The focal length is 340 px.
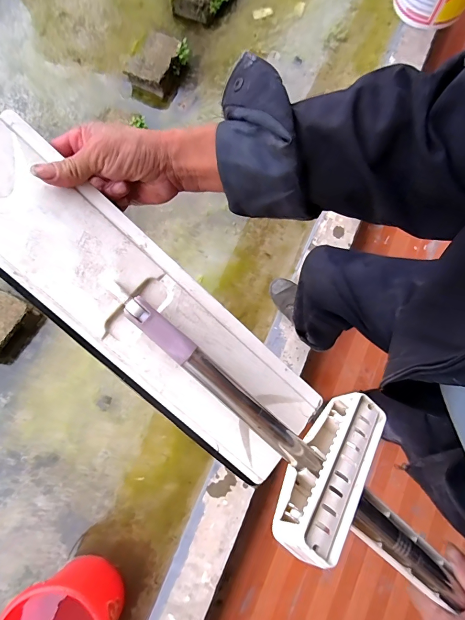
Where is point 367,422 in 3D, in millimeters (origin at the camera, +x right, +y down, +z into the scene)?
(129, 107, 328)

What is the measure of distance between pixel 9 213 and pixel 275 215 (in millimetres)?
247

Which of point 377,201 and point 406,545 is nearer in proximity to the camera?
point 377,201

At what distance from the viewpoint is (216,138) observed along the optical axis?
12.37 inches

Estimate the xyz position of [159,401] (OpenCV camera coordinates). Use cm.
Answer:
(-7.1, 8.9, 33.4)

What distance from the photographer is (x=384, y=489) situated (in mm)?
1152

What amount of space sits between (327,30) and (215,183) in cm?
187.7

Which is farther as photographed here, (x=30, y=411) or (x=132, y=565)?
(x=30, y=411)

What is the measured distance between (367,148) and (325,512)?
0.294 meters

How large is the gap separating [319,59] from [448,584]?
193.6 centimetres

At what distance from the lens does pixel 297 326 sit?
1.020 metres

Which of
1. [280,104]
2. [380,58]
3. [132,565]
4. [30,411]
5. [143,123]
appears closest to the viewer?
[280,104]

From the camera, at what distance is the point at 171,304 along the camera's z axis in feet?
1.102

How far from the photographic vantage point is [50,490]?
3.959 feet

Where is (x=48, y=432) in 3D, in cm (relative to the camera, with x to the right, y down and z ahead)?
(-67.1, 44.6, 125.1)

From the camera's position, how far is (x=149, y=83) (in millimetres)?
1453

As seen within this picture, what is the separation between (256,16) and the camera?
163.0cm

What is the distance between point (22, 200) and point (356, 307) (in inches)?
20.11

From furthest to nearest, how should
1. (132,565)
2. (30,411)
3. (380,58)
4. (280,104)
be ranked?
(380,58)
(30,411)
(132,565)
(280,104)

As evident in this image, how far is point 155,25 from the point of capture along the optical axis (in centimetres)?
158.7

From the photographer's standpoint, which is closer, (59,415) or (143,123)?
(59,415)

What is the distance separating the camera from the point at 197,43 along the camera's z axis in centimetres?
161.3

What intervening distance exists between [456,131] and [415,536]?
374 millimetres
